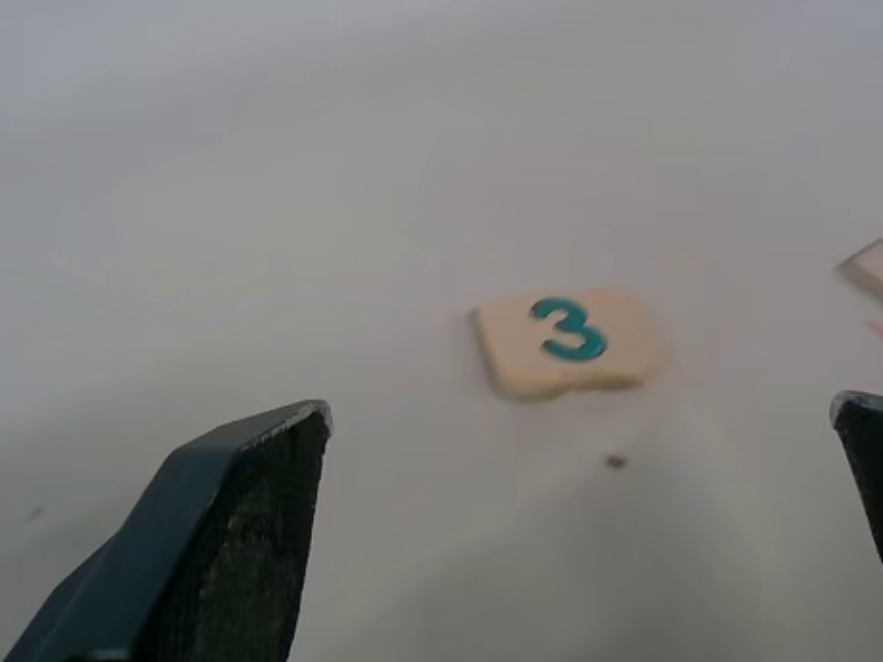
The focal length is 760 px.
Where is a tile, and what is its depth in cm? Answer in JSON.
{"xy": [555, 343], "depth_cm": 16.1}
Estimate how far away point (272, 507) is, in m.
0.081
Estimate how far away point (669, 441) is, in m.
0.148
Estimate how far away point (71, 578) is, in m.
0.062
